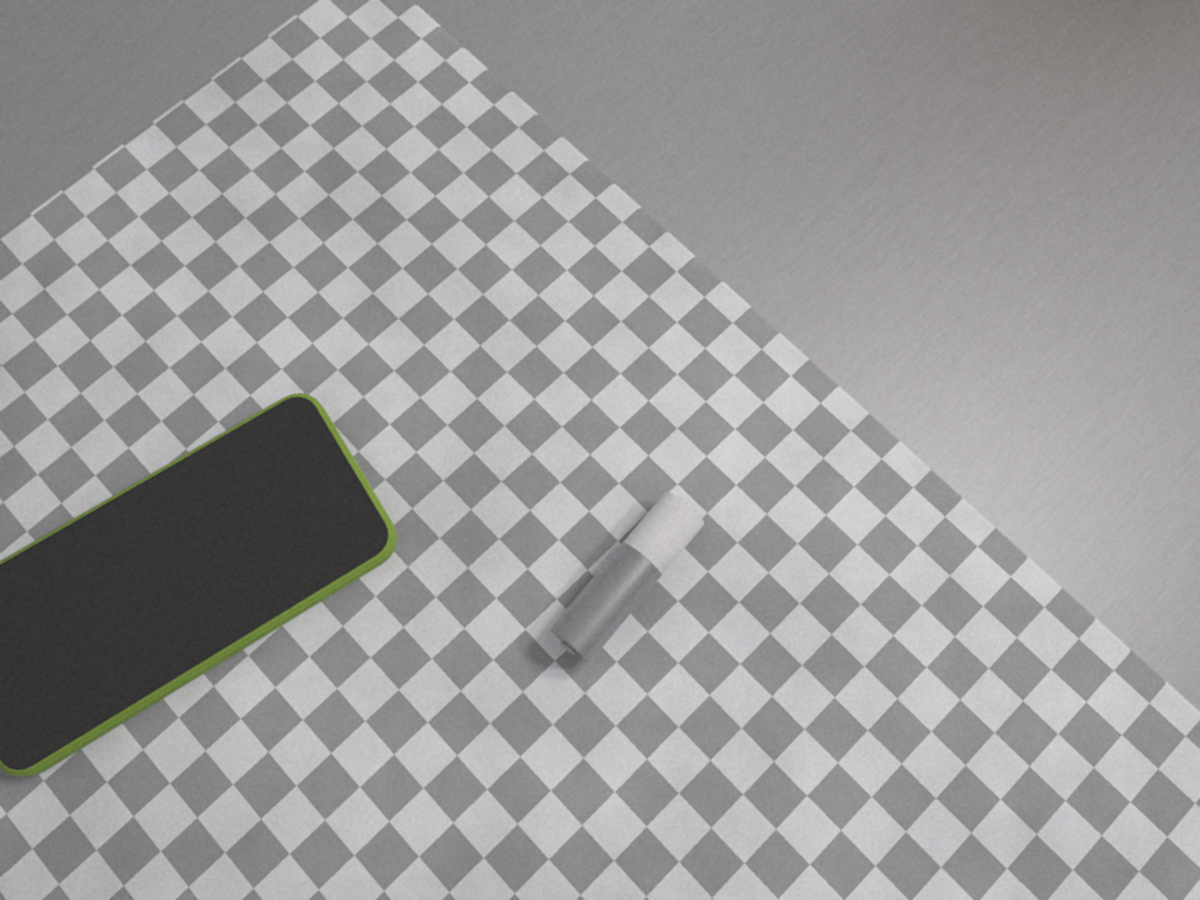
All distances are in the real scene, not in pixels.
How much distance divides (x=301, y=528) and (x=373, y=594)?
0.117ft

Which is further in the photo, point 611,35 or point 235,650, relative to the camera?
point 611,35

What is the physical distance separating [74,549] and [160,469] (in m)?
0.041

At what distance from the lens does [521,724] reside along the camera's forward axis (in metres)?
0.361

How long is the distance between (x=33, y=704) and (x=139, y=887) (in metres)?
0.073

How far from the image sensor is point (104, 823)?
35.3cm

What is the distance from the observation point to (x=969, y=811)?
351mm

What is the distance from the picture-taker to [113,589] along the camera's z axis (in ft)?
1.208

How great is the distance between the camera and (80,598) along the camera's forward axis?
1.206ft

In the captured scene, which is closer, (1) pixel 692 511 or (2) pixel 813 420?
(1) pixel 692 511

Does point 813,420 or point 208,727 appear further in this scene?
point 813,420

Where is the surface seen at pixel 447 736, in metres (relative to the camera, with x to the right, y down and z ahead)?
(-0.053, 0.100, 0.360)

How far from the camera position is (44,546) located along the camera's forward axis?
0.373 metres

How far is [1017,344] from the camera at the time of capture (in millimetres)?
1272

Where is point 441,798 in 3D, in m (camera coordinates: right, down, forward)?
(-0.055, 0.120, 0.354)

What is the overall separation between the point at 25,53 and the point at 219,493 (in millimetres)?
1344

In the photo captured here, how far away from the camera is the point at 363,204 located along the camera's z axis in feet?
1.386
